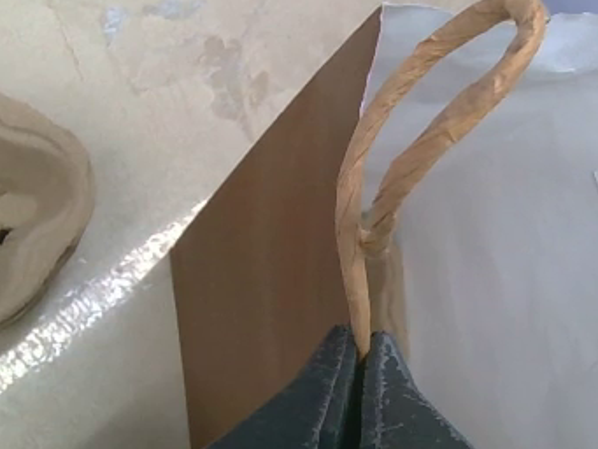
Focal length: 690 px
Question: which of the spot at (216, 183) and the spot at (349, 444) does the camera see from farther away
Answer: spot at (216, 183)

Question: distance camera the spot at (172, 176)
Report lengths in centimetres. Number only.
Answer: 42

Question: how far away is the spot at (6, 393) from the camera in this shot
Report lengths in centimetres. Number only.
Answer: 36

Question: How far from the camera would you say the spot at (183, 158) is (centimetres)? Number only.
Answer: 43

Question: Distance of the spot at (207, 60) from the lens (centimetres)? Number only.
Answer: 45

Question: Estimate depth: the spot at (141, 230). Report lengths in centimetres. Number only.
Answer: 41

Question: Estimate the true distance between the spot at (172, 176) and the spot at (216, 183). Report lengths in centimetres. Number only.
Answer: 3

